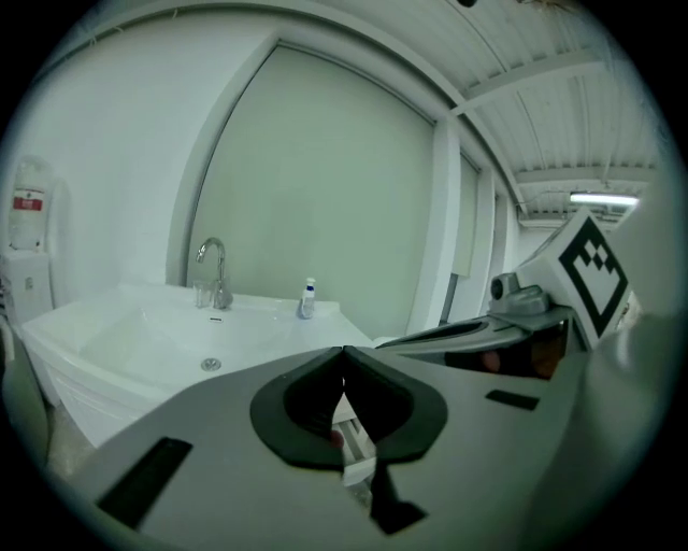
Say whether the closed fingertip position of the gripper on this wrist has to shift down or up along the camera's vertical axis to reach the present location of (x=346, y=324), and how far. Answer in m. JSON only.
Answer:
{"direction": "down", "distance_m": 0.151}

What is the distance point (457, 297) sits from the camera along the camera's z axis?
1.722 m

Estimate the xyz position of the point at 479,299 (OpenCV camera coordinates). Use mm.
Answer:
(1558, 304, 1497)

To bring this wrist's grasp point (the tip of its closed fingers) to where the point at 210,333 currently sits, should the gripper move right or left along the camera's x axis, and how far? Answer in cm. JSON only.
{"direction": "left", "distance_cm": 43.1}

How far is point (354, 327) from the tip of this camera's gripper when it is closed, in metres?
0.510

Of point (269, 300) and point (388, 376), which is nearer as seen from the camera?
point (388, 376)

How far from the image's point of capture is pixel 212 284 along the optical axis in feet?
1.600

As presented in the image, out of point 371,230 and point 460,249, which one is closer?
point 371,230

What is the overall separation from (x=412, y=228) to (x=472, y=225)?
1.111m

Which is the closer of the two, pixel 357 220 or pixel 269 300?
pixel 269 300

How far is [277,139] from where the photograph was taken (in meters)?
0.668

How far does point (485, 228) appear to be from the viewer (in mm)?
1499

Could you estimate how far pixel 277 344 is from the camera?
47.9cm

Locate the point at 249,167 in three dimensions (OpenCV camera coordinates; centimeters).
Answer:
(-44.6, -51.3, 64.4)

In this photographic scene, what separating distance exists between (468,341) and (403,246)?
43.49 inches

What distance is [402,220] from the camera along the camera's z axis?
1.061 metres

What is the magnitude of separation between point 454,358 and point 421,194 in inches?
53.11

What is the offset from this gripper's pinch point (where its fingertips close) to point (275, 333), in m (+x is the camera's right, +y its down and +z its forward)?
(-0.237, 0.156, 0.411)

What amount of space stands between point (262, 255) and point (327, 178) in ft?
1.750

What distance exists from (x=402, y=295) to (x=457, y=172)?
3.798 feet

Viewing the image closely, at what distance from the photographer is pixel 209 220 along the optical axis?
0.609 m

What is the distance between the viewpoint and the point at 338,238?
887mm

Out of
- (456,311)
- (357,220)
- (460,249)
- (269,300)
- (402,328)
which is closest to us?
(269,300)

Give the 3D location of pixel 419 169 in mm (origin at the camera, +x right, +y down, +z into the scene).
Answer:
(611, -813, 1078)

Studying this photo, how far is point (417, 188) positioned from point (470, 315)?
1533mm

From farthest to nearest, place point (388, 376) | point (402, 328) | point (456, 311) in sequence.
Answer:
point (456, 311), point (402, 328), point (388, 376)

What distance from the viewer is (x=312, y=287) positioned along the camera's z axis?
62.9 centimetres
